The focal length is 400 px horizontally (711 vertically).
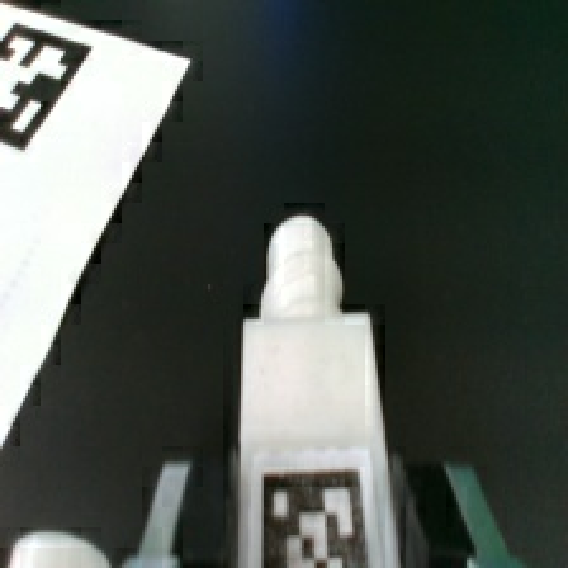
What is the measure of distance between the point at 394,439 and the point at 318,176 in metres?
0.07

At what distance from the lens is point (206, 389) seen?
0.12m

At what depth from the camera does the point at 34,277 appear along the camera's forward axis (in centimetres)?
14.1

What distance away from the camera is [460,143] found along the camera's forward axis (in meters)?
0.17

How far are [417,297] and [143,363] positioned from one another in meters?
0.09

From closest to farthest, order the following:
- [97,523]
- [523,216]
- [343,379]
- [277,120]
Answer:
[343,379], [97,523], [523,216], [277,120]

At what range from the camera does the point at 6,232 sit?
0.491 feet

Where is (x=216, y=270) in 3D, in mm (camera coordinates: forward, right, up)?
(143, -25, 2)

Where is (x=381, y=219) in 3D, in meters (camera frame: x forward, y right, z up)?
(0.152, 0.036, 0.013)

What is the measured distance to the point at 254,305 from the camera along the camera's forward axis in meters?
0.14

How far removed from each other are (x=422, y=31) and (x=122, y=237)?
15.4 cm

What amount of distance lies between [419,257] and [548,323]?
0.04 m

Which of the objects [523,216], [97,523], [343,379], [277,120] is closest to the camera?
[343,379]

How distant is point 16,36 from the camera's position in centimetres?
20.1

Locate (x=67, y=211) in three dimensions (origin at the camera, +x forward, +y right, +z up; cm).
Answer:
(15.4, -8.4, 1.5)

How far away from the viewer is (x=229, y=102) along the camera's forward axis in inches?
7.14

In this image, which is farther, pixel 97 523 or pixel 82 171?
pixel 82 171

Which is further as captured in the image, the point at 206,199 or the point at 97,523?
the point at 206,199

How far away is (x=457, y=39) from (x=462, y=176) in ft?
0.20

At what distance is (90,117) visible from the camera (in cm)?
17.6

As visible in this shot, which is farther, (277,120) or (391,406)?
(277,120)

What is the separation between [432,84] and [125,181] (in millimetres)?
137

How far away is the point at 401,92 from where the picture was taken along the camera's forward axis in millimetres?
184
